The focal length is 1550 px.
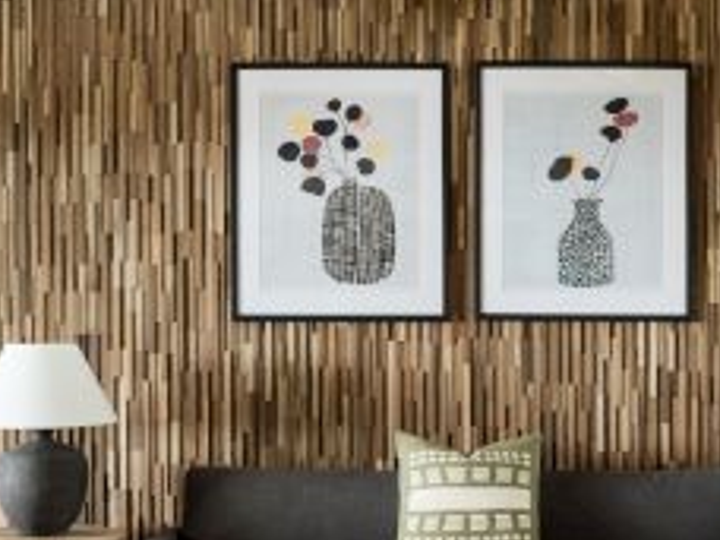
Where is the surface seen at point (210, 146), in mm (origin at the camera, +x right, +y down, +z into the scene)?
(-508, -419, 5379)

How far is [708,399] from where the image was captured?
5201 mm

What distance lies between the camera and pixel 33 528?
476cm

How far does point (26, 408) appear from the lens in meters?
4.75

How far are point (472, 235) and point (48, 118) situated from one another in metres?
1.50

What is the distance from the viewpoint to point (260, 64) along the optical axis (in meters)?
5.36

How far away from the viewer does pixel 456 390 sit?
17.3ft

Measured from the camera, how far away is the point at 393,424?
5279 millimetres

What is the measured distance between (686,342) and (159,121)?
6.42ft

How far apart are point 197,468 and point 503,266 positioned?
123 centimetres

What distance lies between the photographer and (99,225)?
5.39m

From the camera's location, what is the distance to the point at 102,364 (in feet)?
17.6

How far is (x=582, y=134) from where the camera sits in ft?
17.3

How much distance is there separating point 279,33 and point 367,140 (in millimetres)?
477

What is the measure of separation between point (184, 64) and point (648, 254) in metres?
1.71

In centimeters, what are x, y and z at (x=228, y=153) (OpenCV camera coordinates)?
(-44, -40, 537)

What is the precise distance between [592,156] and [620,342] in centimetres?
64

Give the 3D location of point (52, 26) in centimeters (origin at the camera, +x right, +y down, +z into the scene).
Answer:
(-105, -83, 544)
